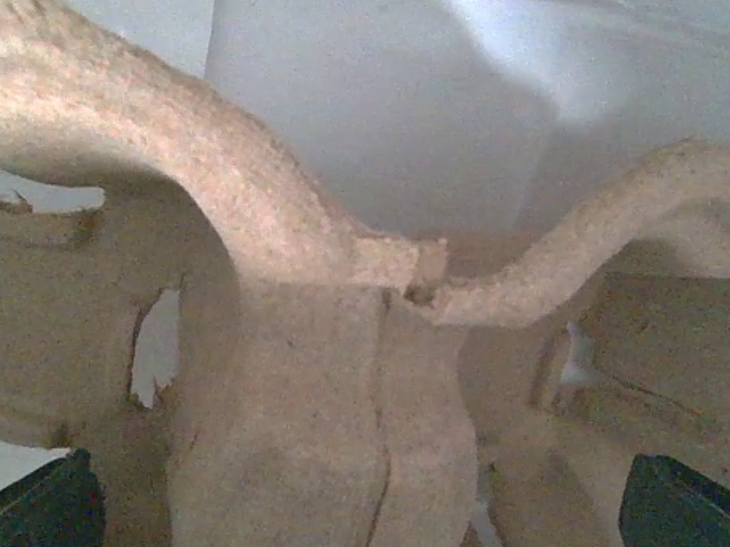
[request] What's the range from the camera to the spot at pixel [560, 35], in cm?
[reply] It's roughly 15.6 cm from the lens.
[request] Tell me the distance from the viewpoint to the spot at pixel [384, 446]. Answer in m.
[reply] Roughly 0.074 m.
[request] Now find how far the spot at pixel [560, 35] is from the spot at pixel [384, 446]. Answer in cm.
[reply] Estimated: 12.4 cm.
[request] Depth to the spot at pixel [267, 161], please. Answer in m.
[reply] Close to 0.069 m.
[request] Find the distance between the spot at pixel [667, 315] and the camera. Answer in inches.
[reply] The spot at pixel [667, 315] sits about 5.3 in away.
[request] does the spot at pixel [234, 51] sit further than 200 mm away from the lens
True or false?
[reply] false
